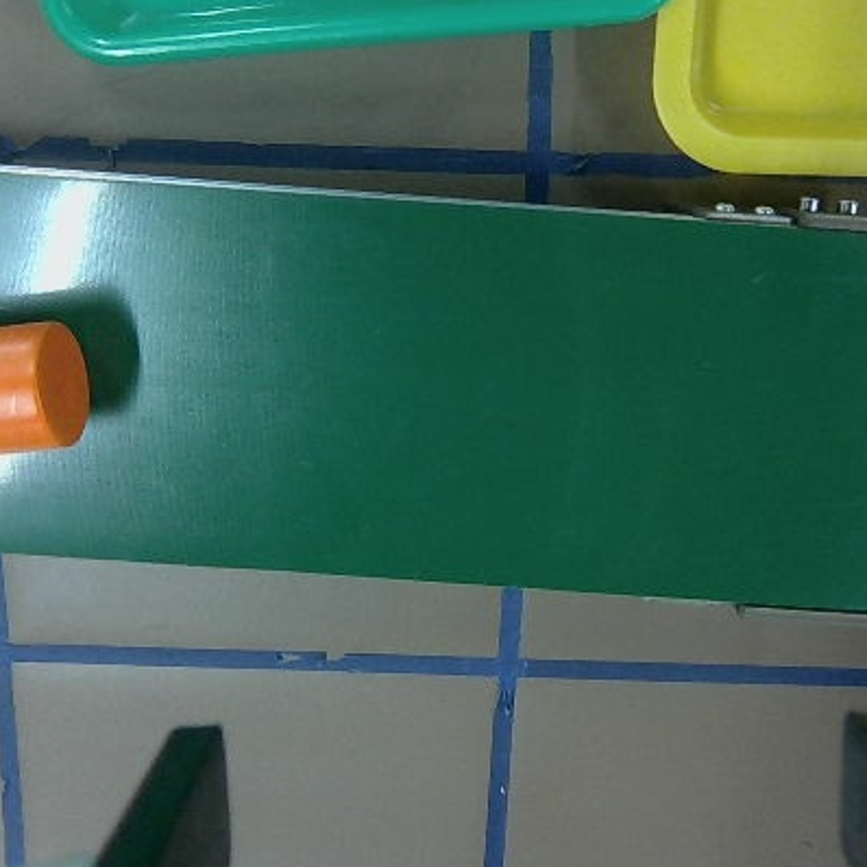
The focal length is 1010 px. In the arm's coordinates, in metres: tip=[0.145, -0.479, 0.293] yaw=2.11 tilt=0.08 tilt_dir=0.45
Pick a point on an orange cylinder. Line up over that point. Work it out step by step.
Orange cylinder: pixel (5, 388)
Going straight down, the gripper lands at: (489, 418)
Error right in the picture ~ -0.169 m
Error up in the picture ~ 0.022 m
Picture right, in the arm's axes = (cos(yaw), sin(yaw)) = (cos(2.11), sin(2.11)) = (-0.513, 0.858)
Picture up, in the arm's axes = (-sin(yaw), cos(yaw)) = (-0.858, -0.513)
Move = error right * picture right + error up * picture up = -0.169 * (-0.513, 0.858) + 0.022 * (-0.858, -0.513) = (0.068, -0.156) m
New position = tip + move = (0.145, -0.479) + (0.068, -0.156) = (0.213, -0.635) m
Distance to move = sqrt(0.068**2 + (-0.156)**2) = 0.170 m
Lined up before the move (within 0.02 m)? 0.170 >= 0.02, so no
